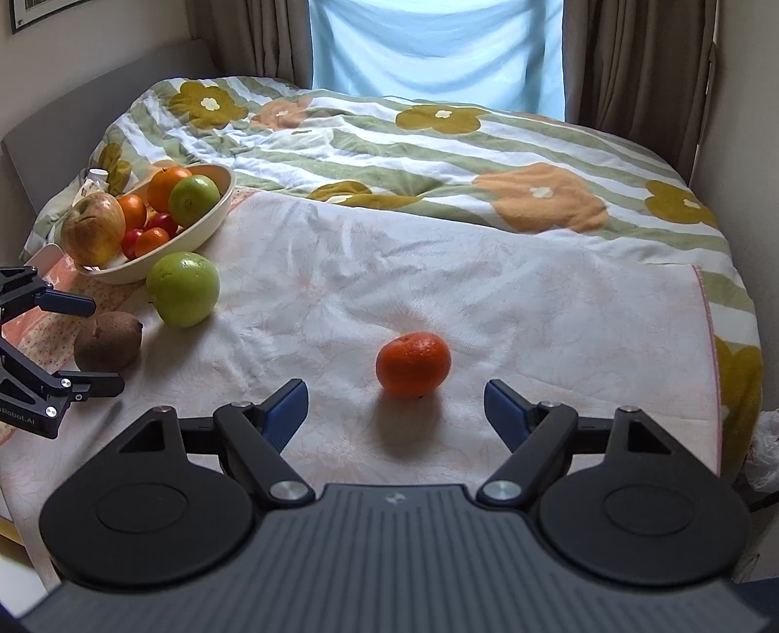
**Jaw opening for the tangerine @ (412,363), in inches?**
Somewhere near 1.6 inches.

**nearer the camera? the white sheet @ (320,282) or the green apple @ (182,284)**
The green apple.

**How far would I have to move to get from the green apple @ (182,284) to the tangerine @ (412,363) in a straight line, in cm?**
The distance is about 15.8 centimetres.

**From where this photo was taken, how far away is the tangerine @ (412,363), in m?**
Approximately 0.177 metres.

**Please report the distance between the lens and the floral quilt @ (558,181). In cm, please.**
It's roughly 70.9 centimetres from the lens.

